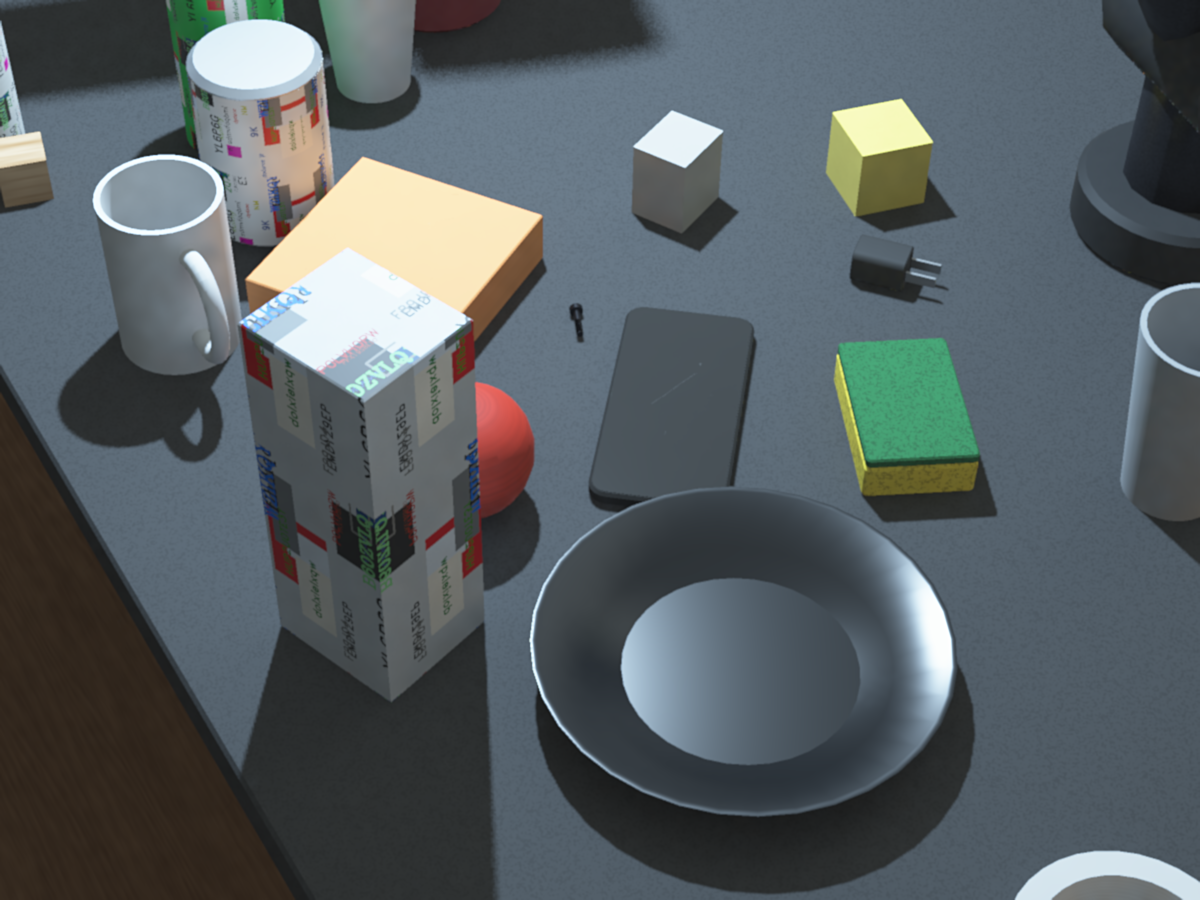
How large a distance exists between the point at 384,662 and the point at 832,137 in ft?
1.525

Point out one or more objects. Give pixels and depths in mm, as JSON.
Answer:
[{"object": "phone", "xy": [672, 406], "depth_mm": 1108}, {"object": "sponge", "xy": [905, 417], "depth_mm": 1078}]

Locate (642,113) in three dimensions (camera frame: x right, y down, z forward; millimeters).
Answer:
(26, -208, 1306)

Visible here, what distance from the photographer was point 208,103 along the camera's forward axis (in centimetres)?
114.2

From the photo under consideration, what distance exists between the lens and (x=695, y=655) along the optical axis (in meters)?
0.994

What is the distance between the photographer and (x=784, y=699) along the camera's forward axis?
3.204ft

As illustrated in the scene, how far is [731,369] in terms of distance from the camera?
1.129m

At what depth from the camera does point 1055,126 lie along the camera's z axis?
4.272 feet

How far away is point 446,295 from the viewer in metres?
1.134

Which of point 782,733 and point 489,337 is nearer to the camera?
point 782,733

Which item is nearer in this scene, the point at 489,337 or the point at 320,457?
the point at 320,457

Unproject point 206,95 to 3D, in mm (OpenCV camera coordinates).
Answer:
(-213, -192, 1139)

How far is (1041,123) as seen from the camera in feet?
4.278

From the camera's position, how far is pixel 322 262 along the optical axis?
3.779 feet

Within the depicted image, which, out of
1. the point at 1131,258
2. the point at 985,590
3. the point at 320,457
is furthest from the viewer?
the point at 1131,258

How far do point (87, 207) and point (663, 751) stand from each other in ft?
1.688

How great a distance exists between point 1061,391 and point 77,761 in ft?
3.236

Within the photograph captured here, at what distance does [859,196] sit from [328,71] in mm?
352
